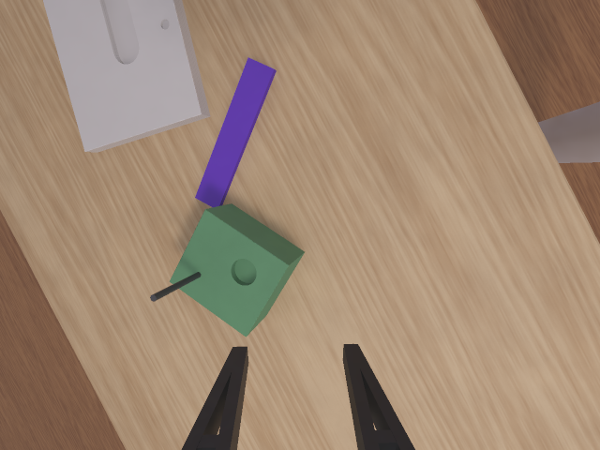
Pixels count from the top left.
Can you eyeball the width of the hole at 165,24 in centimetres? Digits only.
1.0
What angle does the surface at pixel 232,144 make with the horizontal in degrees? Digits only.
0
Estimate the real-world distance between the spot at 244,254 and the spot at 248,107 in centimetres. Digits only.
15.0
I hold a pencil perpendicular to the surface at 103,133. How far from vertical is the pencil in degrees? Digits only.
0
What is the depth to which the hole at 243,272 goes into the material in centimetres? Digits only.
0.8
